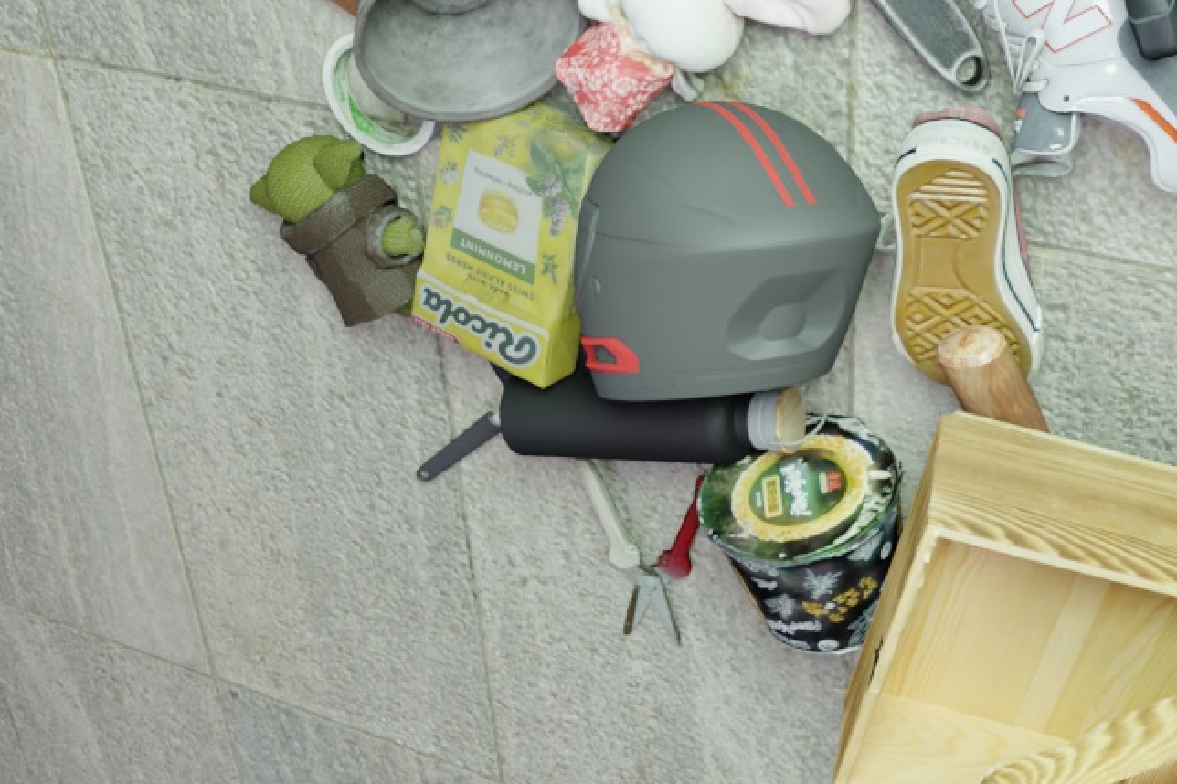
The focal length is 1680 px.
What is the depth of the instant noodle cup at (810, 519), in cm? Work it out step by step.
Edge pixels: (815, 415), (815, 652)
Actual size across the view ≈ 15.9 cm
Size in pixels = 652 − 415 = 237 px
Distance = focal length × actual size / size in pixels = 1680 × 15.9 / 237 = 112.7 cm
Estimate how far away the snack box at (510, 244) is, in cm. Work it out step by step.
Edge pixels: (535, 103), (495, 367)
Actual size across the view ≈ 17.8 cm
Size in pixels = √((535 − 495)² + (367 − 103)²) = 267 px
Distance = focal length × actual size / size in pixels = 1680 × 17.8 / 267 = 112.0 cm
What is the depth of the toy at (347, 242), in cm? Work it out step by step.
Edge pixels: (284, 146), (410, 311)
Actual size across the view ≈ 14.8 cm
Size in pixels = √((410 − 284)² + (311 − 146)²) = 208 px
Distance = focal length × actual size / size in pixels = 1680 × 14.8 / 208 = 119.5 cm
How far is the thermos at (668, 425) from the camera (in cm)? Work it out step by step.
Edge pixels: (496, 410), (805, 425)
Actual size across the view ≈ 20.8 cm
Size in pixels = √((805 − 496)² + (425 − 410)²) = 309 px
Distance = focal length × actual size / size in pixels = 1680 × 20.8 / 309 = 113.1 cm
